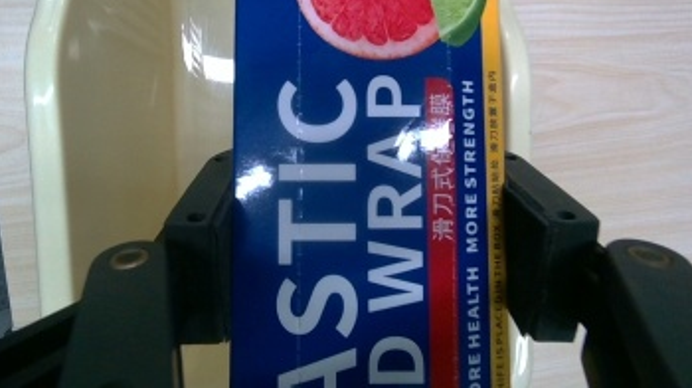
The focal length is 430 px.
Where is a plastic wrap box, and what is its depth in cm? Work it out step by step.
Location: (360, 159)
Opposite edges: (234, 150), (505, 150)
Size in pixels = 505 − 234 = 271 px
Real size ≈ 5.2 cm
Depth = focal length × real size / size in pixels = 430 × 5.2 / 271 = 8.3 cm
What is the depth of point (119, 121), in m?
0.187
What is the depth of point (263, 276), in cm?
8.0
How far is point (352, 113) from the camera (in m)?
0.082
